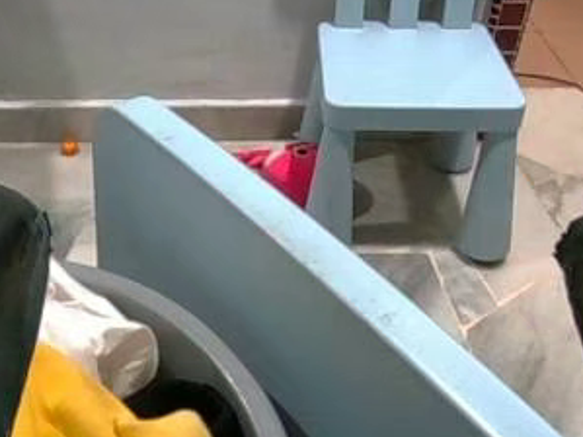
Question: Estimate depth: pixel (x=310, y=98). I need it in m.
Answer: 1.44 metres.

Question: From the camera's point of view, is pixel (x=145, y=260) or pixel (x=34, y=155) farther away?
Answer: Pixel (x=34, y=155).

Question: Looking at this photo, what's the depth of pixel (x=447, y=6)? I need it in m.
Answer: 1.35 metres.

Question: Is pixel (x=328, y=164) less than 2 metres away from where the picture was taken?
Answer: Yes.

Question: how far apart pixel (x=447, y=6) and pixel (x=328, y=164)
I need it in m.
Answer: 0.36 metres.

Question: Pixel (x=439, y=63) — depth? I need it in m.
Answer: 1.26 metres.

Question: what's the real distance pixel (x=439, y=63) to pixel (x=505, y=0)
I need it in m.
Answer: 0.24 metres.

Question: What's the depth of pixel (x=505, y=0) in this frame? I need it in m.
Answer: 1.40 metres.

